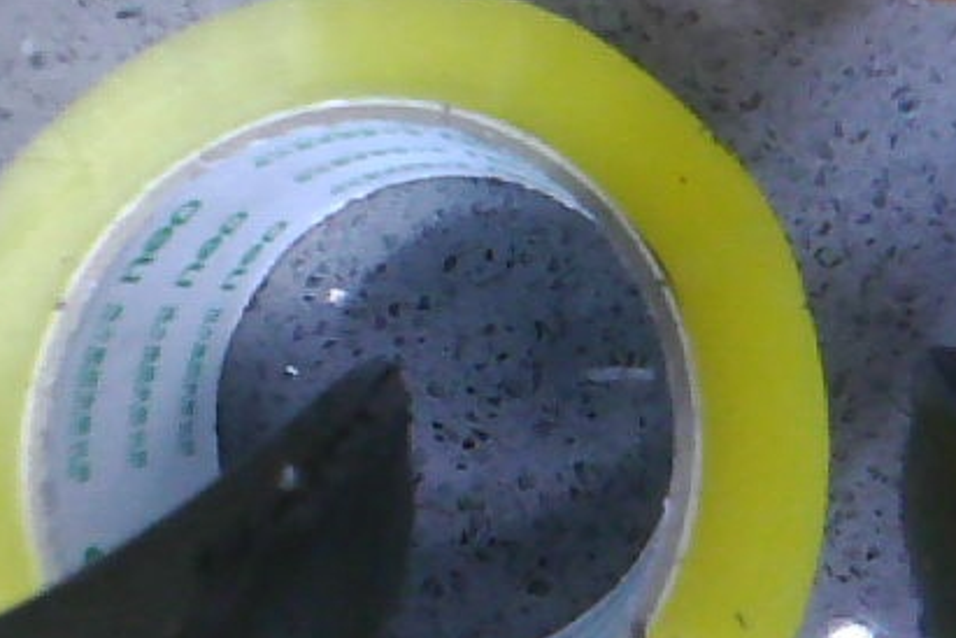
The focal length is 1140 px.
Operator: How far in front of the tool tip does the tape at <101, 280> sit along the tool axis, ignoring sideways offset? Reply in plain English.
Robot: The forward distance from the fingertips along the gripper's axis to the tape at <101, 280> is 1.4 inches.
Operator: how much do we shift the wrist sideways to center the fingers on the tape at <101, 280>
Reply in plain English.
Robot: The lateral move that lines the hand up with the tape at <101, 280> is 2.7 inches to the left.
